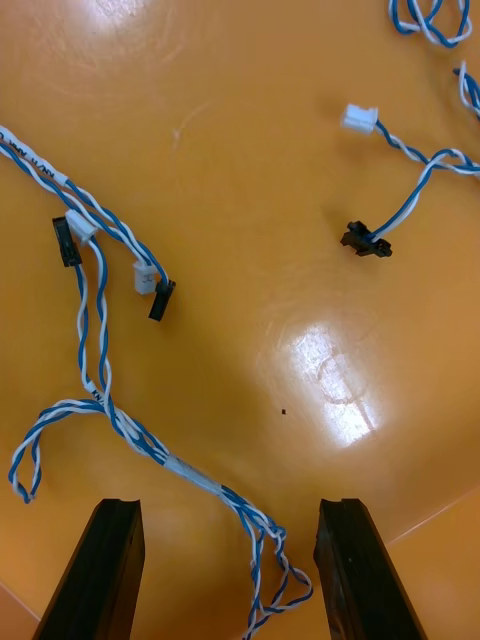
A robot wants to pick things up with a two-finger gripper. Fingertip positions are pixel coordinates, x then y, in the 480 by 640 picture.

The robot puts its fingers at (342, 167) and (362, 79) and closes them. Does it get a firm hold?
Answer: Yes

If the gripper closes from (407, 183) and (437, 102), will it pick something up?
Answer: No

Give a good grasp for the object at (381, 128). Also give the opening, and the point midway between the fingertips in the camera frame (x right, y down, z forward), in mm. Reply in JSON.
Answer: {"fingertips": [[348, 169], [370, 81]], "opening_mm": 23, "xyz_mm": [35, -53, 108]}

